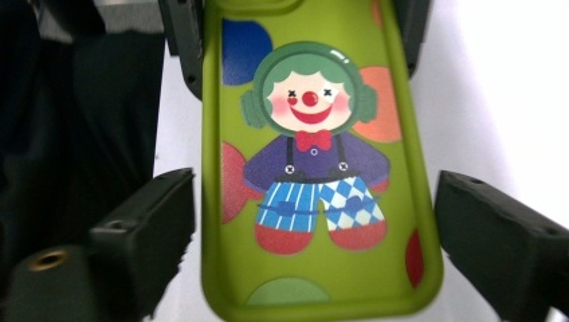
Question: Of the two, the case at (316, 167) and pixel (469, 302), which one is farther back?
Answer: pixel (469, 302)

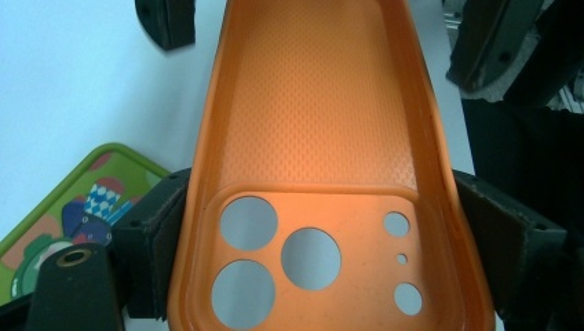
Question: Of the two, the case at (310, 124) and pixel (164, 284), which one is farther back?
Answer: case at (310, 124)

